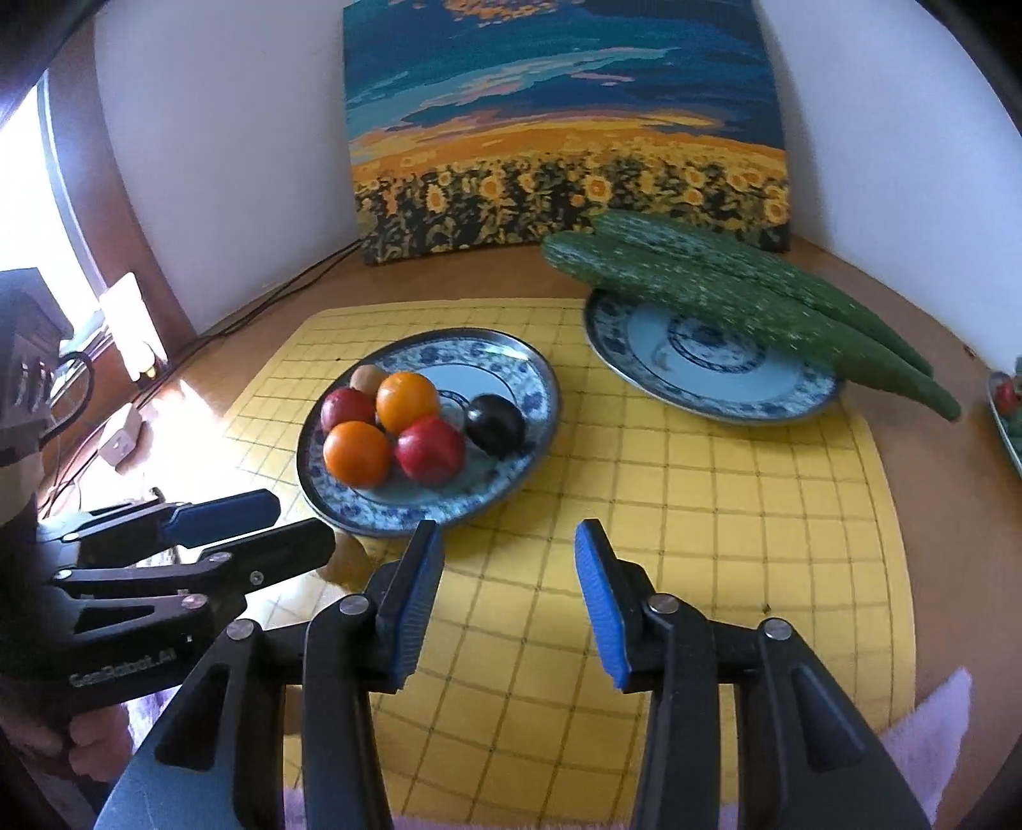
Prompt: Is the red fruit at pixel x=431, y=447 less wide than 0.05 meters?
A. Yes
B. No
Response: A

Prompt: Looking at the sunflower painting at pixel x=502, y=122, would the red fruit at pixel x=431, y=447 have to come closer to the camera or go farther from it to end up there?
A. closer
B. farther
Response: B

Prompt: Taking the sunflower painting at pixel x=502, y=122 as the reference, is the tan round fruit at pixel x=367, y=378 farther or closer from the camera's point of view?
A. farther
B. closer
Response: B

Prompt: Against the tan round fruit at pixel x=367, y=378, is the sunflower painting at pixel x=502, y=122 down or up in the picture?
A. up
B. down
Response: A

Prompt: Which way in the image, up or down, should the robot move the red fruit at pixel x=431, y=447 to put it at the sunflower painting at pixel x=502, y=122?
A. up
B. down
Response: A

